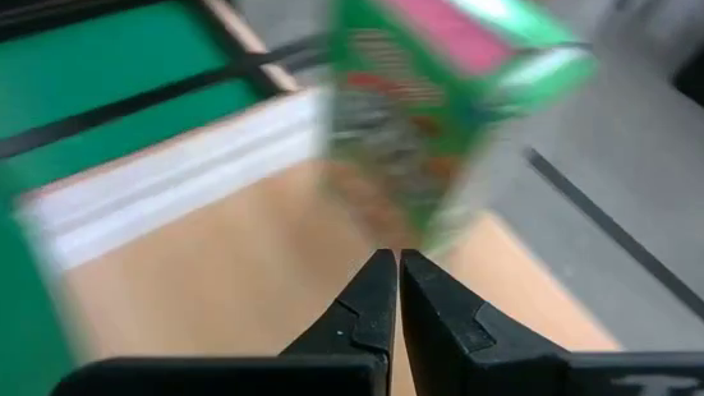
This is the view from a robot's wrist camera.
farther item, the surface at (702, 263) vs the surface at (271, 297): the surface at (702, 263)
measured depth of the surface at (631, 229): 145.3 centimeters
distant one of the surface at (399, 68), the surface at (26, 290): the surface at (26, 290)
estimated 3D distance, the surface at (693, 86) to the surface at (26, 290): 248.6 centimeters
